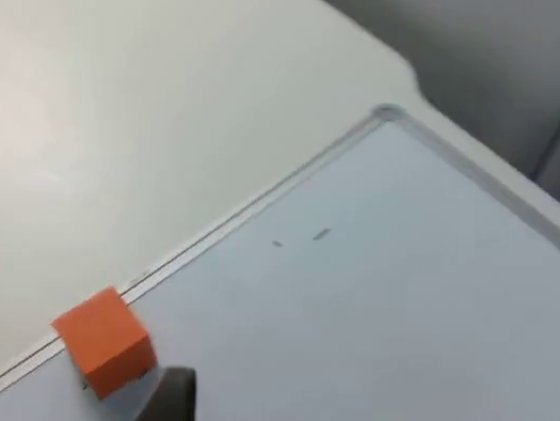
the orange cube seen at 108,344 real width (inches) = 2.0
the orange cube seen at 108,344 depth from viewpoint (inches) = 17.3
